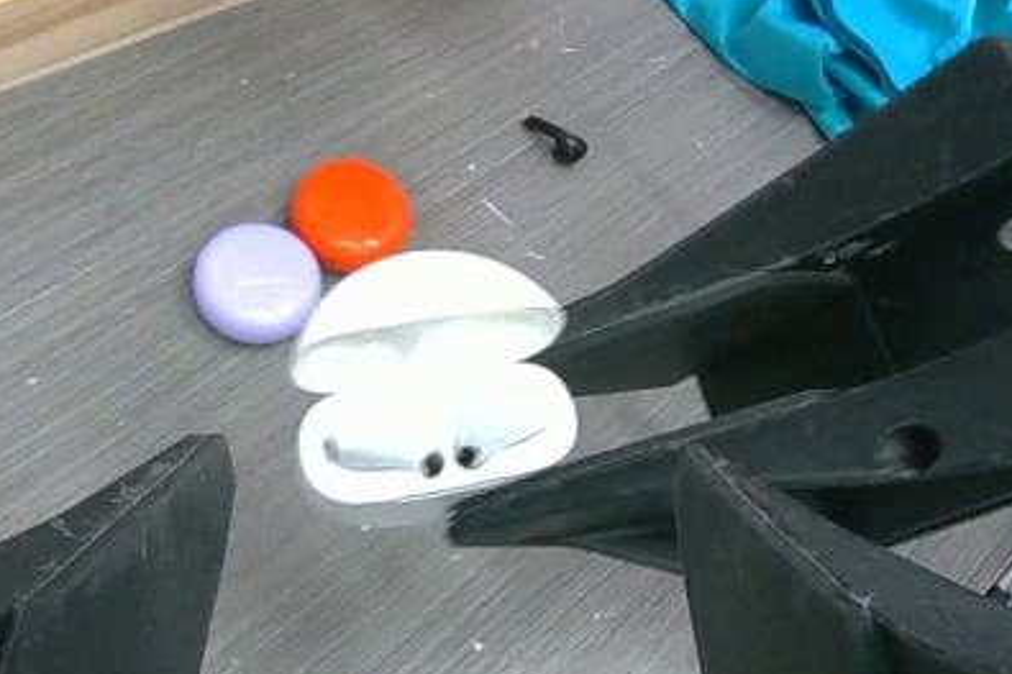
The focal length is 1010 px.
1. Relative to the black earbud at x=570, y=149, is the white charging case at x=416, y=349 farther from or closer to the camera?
Closer
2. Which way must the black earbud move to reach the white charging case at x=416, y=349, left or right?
Left
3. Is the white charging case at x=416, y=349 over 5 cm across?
No
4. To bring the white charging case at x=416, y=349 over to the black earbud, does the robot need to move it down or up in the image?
Up
